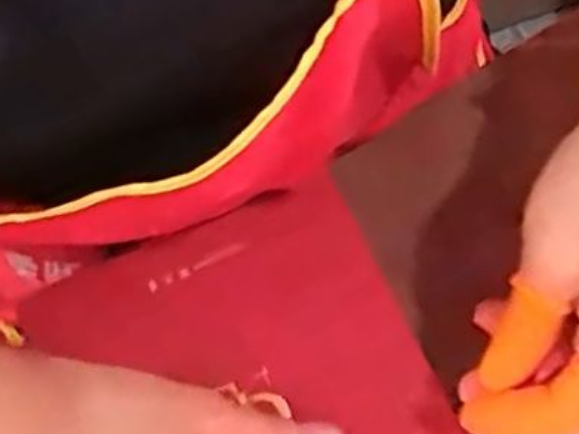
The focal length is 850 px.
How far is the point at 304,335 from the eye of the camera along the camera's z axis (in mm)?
357

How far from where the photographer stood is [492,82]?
0.383 meters

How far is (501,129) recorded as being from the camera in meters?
0.377

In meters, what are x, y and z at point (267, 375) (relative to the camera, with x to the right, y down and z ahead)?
(-0.005, 0.063, 0.356)

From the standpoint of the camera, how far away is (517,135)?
37.4 centimetres

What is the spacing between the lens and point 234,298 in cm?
36.9

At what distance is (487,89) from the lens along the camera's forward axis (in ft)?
1.256

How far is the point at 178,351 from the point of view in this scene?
367mm

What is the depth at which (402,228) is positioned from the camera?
375 mm

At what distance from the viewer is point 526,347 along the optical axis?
278 millimetres

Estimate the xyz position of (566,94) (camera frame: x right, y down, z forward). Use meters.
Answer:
(0.127, -0.056, 0.369)
